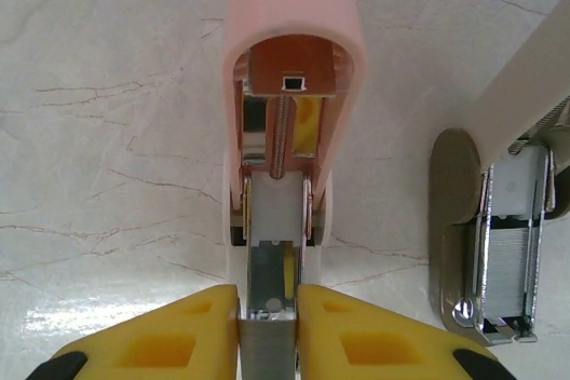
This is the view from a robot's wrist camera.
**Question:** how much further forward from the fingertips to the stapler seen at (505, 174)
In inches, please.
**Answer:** ~1.0 inches.

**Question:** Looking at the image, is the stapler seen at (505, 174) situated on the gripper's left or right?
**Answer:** Right.

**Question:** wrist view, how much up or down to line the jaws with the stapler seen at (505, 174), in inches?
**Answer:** 0.8 inches up.

